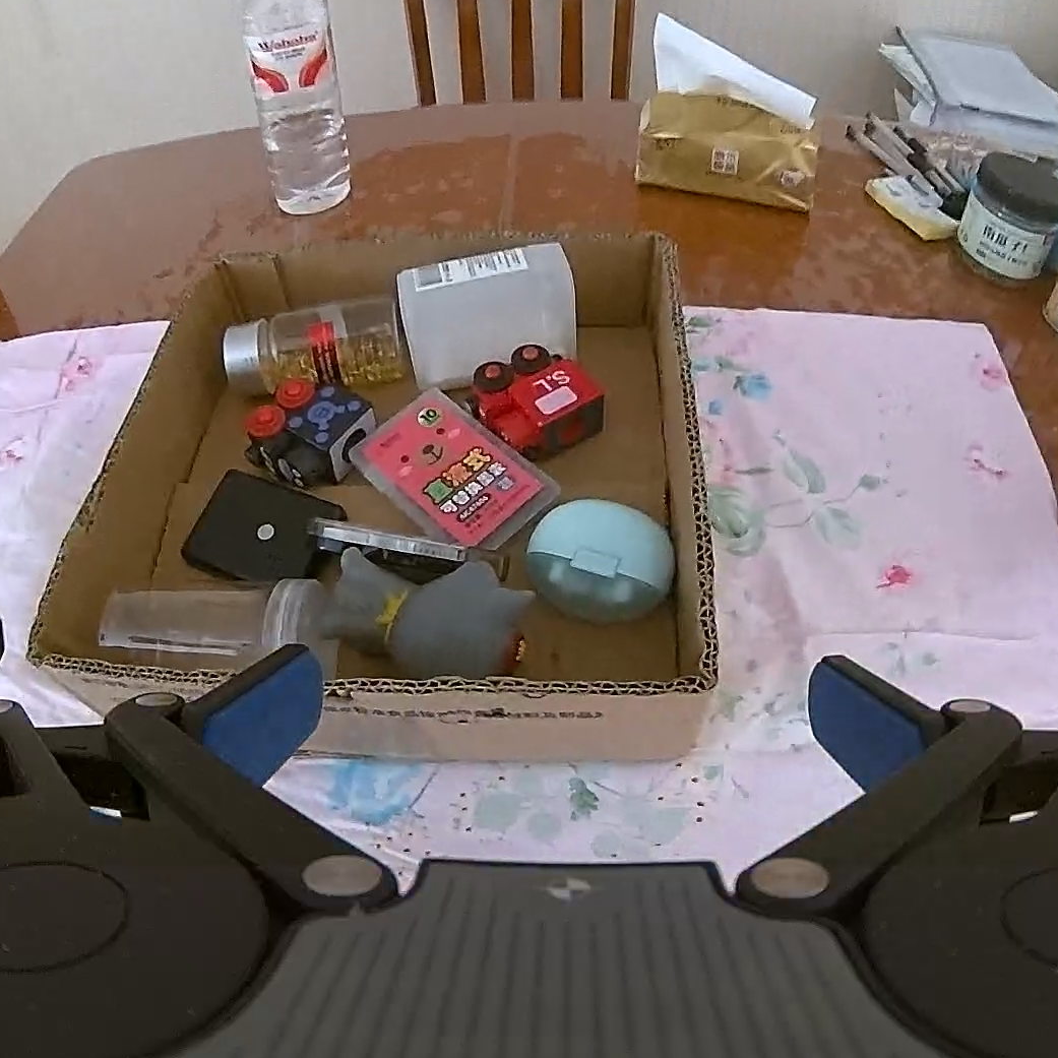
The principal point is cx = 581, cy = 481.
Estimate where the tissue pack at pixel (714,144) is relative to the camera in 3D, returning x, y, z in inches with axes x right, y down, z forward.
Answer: [4.1, -9.3, 19.3]
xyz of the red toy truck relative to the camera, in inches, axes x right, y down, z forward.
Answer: [-0.5, -1.4, 13.5]
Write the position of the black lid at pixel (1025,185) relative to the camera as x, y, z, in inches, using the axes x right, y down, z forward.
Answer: [12.4, -8.0, 16.6]
